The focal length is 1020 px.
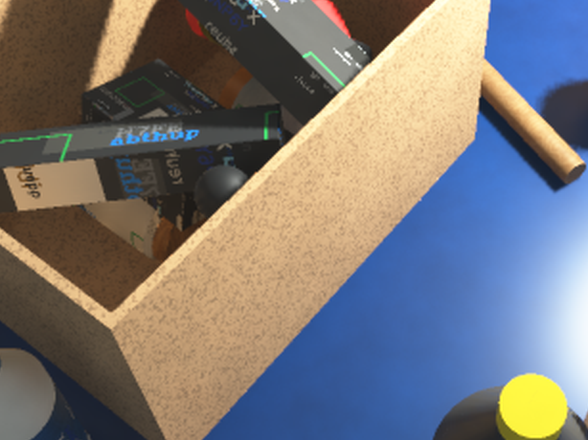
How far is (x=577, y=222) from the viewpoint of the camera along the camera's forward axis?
2.794ft

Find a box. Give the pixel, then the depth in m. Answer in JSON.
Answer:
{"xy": [129, 157], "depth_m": 0.711}

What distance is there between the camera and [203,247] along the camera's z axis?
0.62 m

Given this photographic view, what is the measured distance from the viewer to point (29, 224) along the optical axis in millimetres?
891

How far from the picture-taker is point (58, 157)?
28.24 inches

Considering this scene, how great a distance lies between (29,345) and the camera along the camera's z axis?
0.83 metres

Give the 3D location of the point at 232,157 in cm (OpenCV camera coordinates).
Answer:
(-4.2, -4.3, 71.1)

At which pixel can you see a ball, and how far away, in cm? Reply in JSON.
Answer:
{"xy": [217, 188], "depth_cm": 68.5}

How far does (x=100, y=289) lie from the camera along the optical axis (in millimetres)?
851

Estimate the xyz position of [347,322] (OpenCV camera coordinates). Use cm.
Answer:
(4.3, 8.2, 81.9)

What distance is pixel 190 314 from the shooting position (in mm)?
650

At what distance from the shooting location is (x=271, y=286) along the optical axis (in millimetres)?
725
